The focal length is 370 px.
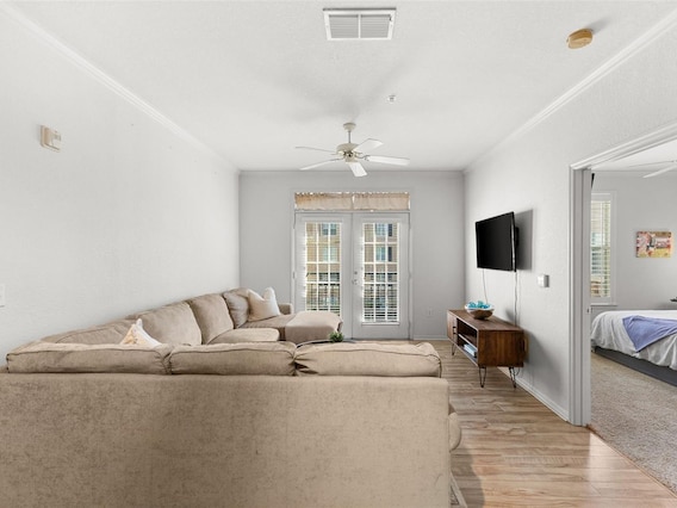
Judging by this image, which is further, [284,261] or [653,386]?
[284,261]

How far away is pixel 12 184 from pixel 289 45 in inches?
70.3

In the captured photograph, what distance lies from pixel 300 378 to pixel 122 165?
249 centimetres

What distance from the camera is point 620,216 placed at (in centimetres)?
575

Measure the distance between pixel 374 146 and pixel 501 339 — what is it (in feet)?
7.55

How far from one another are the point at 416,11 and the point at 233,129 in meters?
2.52

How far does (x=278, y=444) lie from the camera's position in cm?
170

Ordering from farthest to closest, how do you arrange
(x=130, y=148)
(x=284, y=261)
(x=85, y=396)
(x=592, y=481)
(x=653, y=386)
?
(x=284, y=261), (x=653, y=386), (x=130, y=148), (x=592, y=481), (x=85, y=396)

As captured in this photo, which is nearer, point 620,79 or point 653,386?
point 620,79

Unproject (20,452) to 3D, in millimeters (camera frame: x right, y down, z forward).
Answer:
(-1467, 918, 1733)

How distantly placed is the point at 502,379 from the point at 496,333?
2.36 ft

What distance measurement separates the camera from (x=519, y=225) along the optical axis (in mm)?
3997

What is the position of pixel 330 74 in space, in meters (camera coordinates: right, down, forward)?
(-0.06, -1.33, 2.75)

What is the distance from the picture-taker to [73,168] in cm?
254

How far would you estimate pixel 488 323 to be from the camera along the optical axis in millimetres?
4037

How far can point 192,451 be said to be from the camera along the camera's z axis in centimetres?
172

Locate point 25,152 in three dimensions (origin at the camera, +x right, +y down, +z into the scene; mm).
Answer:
(-1799, -586, 2158)

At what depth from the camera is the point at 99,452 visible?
1.74 metres

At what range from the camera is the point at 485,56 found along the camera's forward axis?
2.48 m

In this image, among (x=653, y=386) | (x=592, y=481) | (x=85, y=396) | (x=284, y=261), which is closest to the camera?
(x=85, y=396)

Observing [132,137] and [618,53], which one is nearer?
[618,53]

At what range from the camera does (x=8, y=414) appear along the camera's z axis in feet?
5.68

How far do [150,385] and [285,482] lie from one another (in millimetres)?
766
